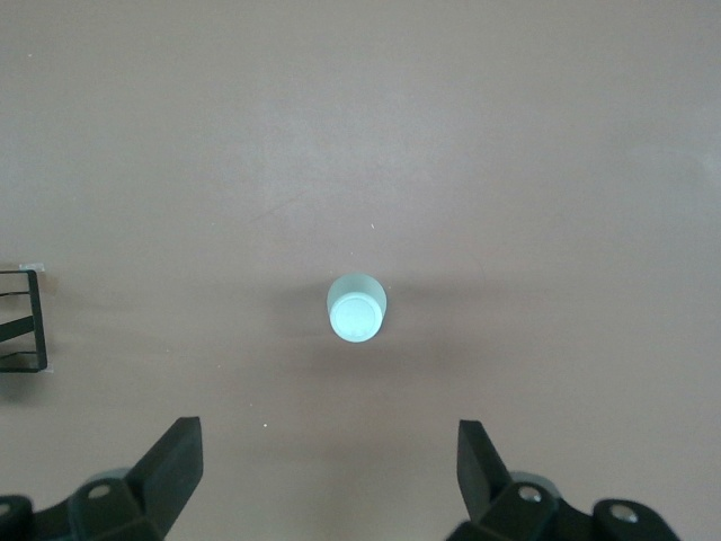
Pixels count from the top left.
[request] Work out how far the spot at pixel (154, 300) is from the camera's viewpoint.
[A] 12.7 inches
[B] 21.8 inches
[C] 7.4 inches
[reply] B
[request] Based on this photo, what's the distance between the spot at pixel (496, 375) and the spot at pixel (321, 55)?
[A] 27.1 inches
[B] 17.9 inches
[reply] B
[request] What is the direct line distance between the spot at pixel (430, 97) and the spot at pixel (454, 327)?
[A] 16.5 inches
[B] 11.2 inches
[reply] B
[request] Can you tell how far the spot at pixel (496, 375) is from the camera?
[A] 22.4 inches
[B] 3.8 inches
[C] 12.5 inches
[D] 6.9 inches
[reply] A
